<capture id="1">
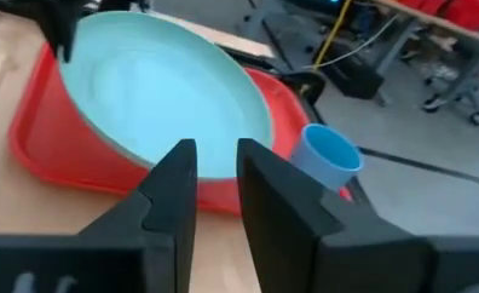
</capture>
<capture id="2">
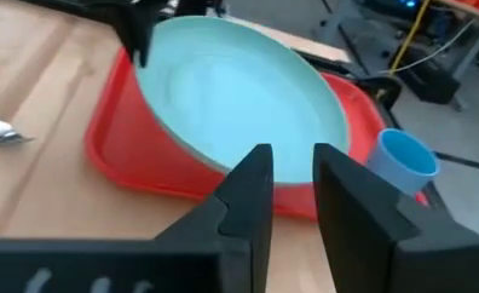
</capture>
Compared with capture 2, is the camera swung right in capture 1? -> Yes.
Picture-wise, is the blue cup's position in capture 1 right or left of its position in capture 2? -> Left.
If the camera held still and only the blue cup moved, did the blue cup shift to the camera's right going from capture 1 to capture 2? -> Yes.
